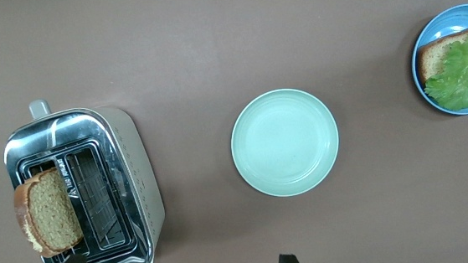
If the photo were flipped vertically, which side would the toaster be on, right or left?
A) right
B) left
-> B
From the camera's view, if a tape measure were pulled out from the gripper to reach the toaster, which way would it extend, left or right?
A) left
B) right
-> A
